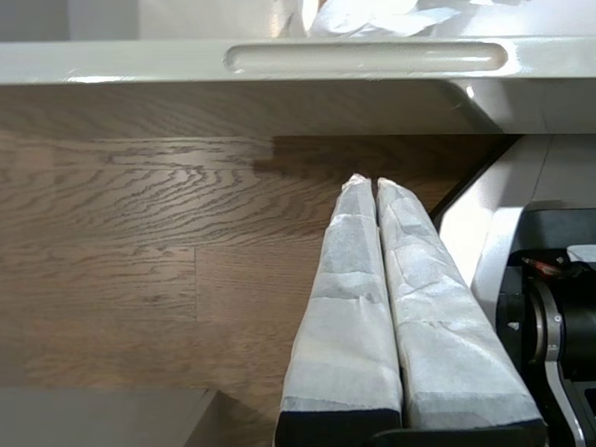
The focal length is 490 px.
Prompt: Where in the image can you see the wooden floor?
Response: 37,244

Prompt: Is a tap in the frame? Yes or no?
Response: No

